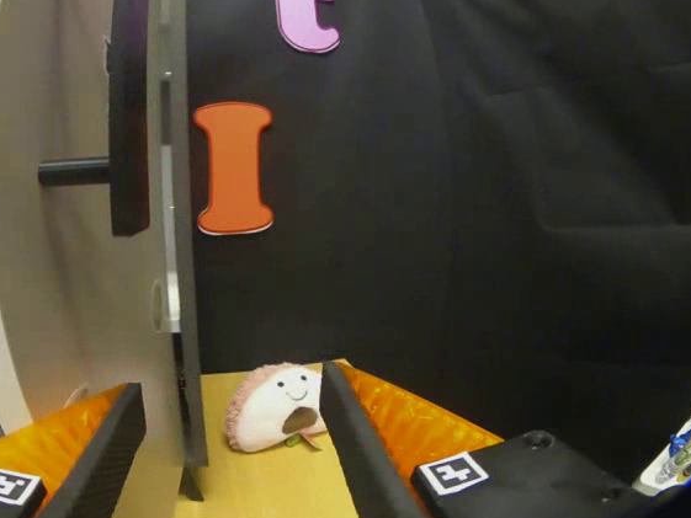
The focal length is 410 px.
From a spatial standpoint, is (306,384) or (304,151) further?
(304,151)

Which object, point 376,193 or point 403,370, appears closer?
point 376,193

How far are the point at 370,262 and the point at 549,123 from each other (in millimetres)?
566

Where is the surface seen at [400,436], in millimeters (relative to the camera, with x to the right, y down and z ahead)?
(20, 58, 106)

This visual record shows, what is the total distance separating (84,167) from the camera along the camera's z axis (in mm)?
109

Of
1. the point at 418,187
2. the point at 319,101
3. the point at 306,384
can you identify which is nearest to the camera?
the point at 306,384

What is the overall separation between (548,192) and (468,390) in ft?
1.994

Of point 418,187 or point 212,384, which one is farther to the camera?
point 418,187

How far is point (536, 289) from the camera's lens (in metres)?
0.863

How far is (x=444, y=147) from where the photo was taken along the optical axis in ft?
3.145

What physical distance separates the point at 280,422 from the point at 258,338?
310mm

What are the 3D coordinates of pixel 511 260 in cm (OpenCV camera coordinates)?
(41.0, 1.5, 90.5)

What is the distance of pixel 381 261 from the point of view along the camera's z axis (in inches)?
37.26

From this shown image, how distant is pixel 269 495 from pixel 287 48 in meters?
0.968

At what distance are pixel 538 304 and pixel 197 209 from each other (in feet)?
2.649

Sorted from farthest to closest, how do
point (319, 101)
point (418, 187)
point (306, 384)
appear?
point (418, 187) > point (319, 101) > point (306, 384)

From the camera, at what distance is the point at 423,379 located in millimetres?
1099

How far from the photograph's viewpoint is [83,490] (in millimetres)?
66

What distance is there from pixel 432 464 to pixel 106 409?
106 millimetres

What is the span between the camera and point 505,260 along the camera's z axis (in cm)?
91.8

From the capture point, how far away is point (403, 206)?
0.938 meters

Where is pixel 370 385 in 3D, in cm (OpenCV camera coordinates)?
(1.2, 5.2, 13.8)

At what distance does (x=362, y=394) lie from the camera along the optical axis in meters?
0.134
